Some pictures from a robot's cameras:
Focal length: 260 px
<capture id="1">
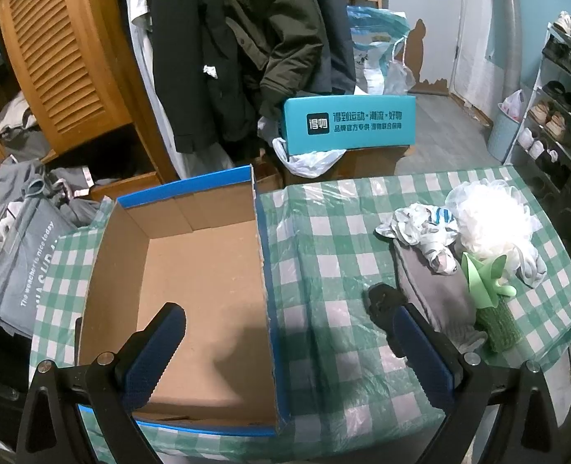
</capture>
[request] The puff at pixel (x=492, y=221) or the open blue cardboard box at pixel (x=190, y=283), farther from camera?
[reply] The open blue cardboard box.
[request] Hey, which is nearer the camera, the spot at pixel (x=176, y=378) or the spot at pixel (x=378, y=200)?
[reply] The spot at pixel (x=176, y=378).
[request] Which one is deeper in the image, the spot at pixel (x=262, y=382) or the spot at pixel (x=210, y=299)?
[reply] The spot at pixel (x=210, y=299).
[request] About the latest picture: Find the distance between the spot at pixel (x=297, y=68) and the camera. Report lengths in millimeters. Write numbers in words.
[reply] Four hundred sixty-two millimetres.
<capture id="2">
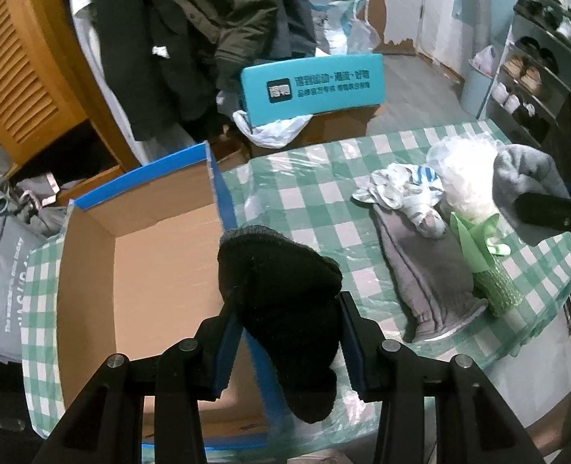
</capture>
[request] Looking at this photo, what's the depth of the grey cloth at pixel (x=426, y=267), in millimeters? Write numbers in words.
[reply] Two hundred fifty-two millimetres.
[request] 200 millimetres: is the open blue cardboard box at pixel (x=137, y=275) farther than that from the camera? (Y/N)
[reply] Y.
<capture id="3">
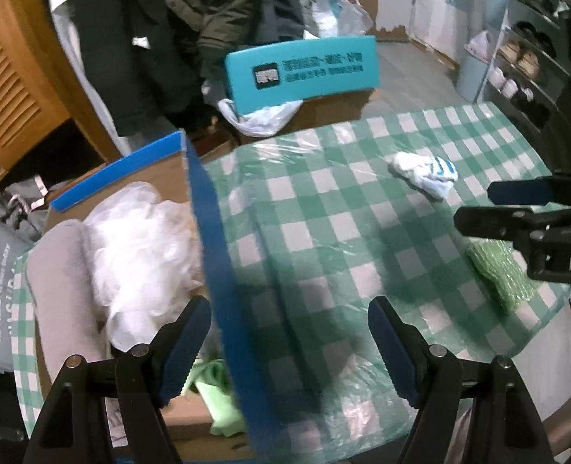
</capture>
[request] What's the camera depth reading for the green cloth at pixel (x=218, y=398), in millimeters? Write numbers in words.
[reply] One hundred ninety-four millimetres.
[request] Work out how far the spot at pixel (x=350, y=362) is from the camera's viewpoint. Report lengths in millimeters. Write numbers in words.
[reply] Two hundred fifteen millimetres.
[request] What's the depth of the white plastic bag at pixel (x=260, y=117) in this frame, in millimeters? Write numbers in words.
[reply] Four hundred eighty-four millimetres.
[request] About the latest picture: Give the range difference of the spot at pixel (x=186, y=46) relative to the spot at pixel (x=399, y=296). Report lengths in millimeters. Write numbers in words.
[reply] One hundred ninety-six millimetres.
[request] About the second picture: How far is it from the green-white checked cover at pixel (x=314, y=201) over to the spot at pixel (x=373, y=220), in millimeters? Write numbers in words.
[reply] Eighty-seven millimetres.
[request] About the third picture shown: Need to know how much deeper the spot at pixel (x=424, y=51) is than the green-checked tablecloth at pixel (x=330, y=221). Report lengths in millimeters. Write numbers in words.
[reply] Nine hundred forty-nine millimetres.
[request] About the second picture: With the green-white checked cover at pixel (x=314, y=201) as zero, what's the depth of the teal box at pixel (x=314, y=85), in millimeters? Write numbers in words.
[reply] One hundred thirty-eight millimetres.
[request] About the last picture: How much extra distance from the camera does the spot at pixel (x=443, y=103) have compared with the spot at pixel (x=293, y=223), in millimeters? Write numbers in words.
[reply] Six hundred sixty-eight millimetres.
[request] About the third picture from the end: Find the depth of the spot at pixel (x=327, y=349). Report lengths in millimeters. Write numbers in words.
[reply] Two hundred seventy-four millimetres.
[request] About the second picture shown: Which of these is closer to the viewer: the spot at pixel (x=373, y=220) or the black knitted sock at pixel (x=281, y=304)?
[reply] The black knitted sock at pixel (x=281, y=304).
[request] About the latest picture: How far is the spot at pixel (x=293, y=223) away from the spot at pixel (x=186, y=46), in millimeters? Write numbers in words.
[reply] Five hundred sixteen millimetres.
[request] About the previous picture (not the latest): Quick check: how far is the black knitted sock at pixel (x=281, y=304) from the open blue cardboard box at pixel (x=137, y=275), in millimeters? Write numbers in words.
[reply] Three hundred twenty millimetres.
